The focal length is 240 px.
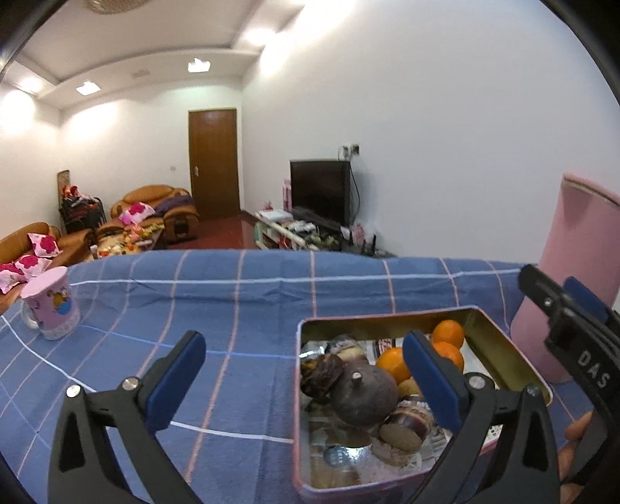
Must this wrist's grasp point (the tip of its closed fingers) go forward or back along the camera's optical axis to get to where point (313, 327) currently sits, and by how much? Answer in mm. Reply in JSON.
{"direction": "forward", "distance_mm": 85}

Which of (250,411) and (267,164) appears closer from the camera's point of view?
(250,411)

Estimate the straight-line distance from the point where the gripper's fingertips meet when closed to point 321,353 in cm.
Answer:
10.1

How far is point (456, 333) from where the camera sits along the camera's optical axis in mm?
192

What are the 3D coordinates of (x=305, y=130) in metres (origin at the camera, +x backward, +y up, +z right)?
(-1.987, 1.271, 0.024)

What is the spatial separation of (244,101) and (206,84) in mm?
868

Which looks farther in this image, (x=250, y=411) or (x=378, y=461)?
(x=250, y=411)

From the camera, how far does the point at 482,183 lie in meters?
0.78

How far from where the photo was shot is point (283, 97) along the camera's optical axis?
221.3 cm

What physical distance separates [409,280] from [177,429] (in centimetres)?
28.7

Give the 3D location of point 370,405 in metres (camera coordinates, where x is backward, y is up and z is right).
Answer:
(-0.133, -0.093, 0.045)

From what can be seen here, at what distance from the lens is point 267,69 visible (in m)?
2.42

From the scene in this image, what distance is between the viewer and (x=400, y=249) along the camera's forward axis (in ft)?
4.34

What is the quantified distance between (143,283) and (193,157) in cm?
419.9

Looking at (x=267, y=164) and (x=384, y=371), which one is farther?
(x=267, y=164)

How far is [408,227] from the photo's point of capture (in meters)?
1.24

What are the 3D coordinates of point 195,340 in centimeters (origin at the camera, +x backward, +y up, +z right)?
(-9.1, -3.2, -4.6)

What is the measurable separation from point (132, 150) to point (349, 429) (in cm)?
458.7

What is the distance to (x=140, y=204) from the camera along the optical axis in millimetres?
2818

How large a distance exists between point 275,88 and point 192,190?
2359 millimetres

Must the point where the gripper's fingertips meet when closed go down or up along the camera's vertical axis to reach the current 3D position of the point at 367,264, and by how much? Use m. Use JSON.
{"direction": "up", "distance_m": 0.036}

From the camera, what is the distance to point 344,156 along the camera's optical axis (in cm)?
156.3

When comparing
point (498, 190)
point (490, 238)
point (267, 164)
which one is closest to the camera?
point (498, 190)

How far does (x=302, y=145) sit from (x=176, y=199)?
7.057 feet

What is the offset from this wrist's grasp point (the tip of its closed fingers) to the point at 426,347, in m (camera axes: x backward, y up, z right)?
(0.046, 0.000, 0.051)

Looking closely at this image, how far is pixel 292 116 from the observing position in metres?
2.13

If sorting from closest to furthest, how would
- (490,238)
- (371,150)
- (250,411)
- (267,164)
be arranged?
(250,411)
(490,238)
(371,150)
(267,164)
